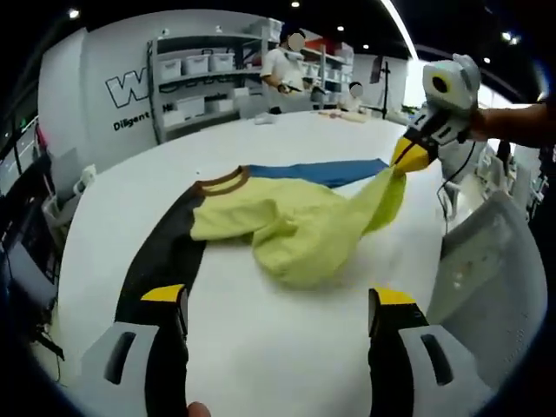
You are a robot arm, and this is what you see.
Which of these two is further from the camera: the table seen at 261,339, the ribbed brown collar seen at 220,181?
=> The ribbed brown collar.
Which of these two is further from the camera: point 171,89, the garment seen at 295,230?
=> Point 171,89.
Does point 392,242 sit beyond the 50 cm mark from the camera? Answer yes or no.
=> No.
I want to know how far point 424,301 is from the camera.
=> 17.0 cm.
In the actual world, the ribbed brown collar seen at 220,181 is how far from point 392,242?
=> 37.8 cm.
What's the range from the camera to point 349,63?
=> 344.9 cm.
